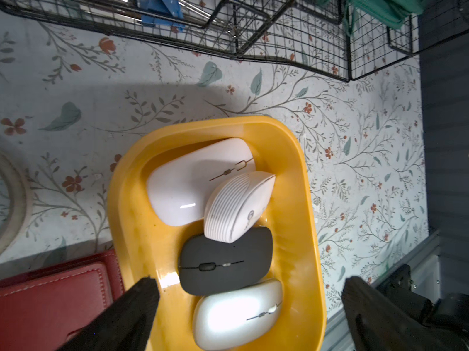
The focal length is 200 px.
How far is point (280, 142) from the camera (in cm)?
19.4
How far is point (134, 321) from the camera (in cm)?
7.9
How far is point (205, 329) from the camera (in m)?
0.188
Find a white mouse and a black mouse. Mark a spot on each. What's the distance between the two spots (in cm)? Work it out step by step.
White mouse: at (182, 183), depth ≈ 17.1 cm
Black mouse: at (219, 267), depth ≈ 18.9 cm
Offset in the image plane ≈ 8.2 cm
Depth offset = 18.9 - 17.1 = 1.8 cm
Distance = √(offset in the image plane² + depth offset²) = √(8.2² + 1.8²) = 8.4 cm
